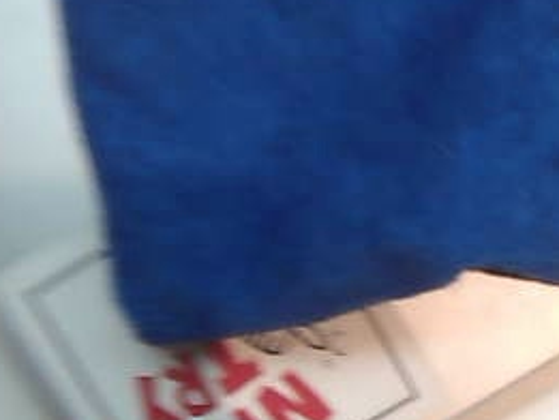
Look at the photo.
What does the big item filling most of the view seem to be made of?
It seems to be made of soft fabric.
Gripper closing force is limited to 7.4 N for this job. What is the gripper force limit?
The gripper force limit is 7.4 N.
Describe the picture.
A blurry close-up shows a blue cloth covering part of a white surface with red printed letters and a thin dark border.
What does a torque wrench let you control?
How tightly a bolt is turned
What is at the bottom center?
A white surface with red lettering
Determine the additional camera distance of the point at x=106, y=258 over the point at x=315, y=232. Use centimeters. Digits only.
4.3
